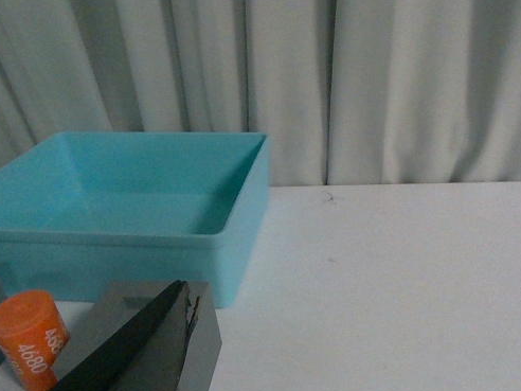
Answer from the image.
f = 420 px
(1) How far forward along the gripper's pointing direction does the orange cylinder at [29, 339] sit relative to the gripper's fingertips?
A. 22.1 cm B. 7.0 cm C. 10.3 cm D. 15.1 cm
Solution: D. 15.1 cm
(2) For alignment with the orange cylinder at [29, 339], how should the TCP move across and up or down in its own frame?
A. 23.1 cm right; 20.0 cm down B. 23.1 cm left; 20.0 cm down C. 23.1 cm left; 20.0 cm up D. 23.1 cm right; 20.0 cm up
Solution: B. 23.1 cm left; 20.0 cm down
